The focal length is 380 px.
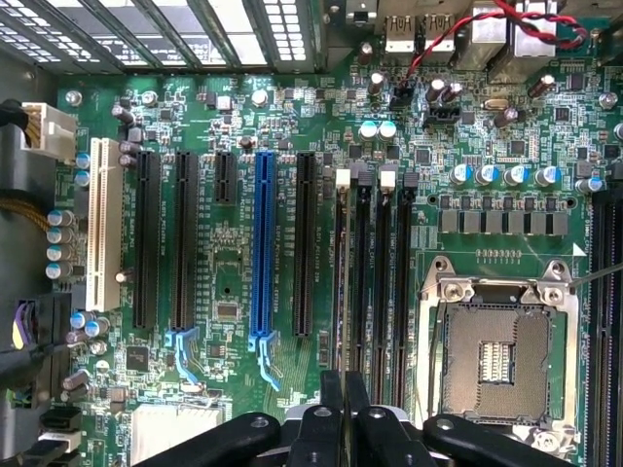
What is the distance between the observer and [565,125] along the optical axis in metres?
0.187

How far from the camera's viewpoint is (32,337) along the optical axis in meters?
0.166

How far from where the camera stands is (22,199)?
0.189 metres

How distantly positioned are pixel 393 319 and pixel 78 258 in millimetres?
169

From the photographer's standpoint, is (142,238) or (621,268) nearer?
(621,268)

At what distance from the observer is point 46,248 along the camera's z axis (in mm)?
203

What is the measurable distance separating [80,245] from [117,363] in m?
0.066

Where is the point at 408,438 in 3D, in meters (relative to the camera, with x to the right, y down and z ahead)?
(0.023, 0.047, 0.088)

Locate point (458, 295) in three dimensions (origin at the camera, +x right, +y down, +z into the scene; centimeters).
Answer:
(7.2, 2.8, 18.7)

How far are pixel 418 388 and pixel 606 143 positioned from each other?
152 millimetres

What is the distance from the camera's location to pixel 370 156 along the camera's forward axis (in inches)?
7.64

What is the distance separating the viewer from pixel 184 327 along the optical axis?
19.1cm

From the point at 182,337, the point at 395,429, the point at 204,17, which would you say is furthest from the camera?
the point at 182,337

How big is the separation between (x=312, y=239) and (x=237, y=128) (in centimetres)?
7.0

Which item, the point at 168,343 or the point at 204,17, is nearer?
the point at 204,17

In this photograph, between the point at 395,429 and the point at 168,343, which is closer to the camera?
the point at 395,429

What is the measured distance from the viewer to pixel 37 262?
0.199 meters

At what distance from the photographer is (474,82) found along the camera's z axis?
0.190 m

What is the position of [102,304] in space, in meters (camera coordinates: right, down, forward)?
(-0.102, 0.033, 0.187)

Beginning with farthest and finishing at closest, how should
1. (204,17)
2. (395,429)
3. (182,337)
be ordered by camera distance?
(182,337)
(204,17)
(395,429)

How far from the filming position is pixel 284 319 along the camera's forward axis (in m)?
0.197

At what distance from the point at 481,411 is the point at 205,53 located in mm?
220
